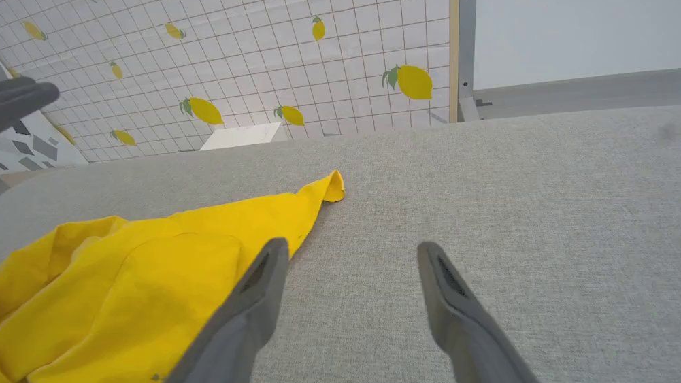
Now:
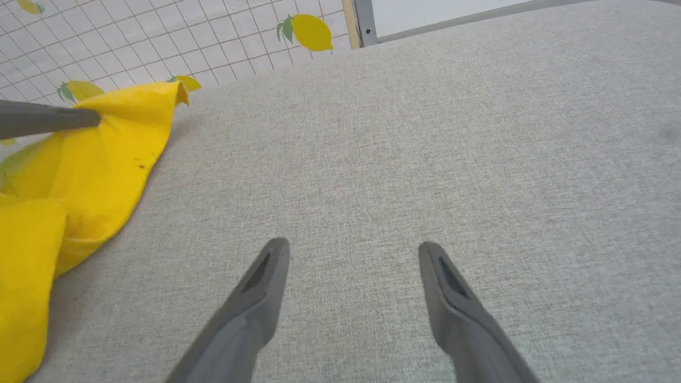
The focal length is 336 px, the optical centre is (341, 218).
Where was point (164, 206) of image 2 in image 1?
[318, 252]
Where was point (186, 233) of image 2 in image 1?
[341, 283]
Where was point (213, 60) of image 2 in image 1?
[319, 96]
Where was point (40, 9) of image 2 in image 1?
[182, 35]
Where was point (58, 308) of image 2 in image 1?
hidden
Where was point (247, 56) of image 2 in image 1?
[350, 97]
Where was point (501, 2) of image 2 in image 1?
[607, 71]
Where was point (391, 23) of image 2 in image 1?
[487, 79]
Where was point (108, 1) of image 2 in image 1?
[241, 36]
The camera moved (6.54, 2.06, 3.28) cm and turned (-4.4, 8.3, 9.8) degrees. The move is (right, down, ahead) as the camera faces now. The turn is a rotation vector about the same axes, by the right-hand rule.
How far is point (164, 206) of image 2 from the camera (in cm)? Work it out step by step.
Match in image 1: (318, 252)
Lens distortion: small
Corrected for the turn = (318, 252) rotated by (4.4, -8.3, -9.8) degrees = (273, 234)
Disparity in x = 273 - 164 = 109 px
Pixels from centre = 273 - 341 = -68 px
Depth = (focal length * move right - pixels from centre * move ahead) / disparity = (336 * 6.54 - (-68) * 3.28) / 109 = (2197.44 - (-223.04)) / 109 = 2420.48 / 109 = 22.2 cm
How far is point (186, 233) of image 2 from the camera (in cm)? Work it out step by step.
Match in image 1: (341, 283)
Lens distortion: small
Corrected for the turn = (341, 283) rotated by (4.4, -8.3, -9.8) degrees = (301, 260)
Disparity in x = 301 - 186 = 115 px
Pixels from centre = 301 - 341 = -40 px
Depth = (focal length * move right - pixels from centre * move ahead) / disparity = (336 * 6.54 - (-40) * 3.28) / 115 = (2197.44 - (-131.2)) / 115 = 2328.64 / 115 = 20.2 cm
